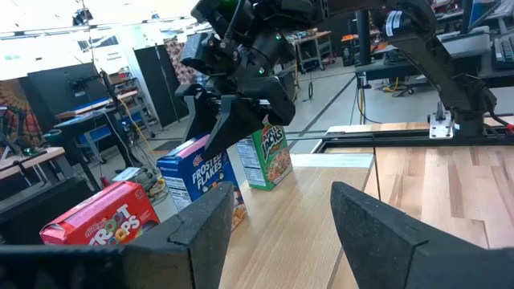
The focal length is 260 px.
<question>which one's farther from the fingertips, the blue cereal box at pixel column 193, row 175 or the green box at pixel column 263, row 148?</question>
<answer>green box</answer>
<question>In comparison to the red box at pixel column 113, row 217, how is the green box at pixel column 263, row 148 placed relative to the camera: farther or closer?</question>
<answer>farther</answer>
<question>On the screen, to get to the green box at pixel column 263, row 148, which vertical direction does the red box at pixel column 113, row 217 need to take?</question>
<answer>up</answer>
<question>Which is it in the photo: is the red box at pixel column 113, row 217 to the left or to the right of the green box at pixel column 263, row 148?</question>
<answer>left</answer>
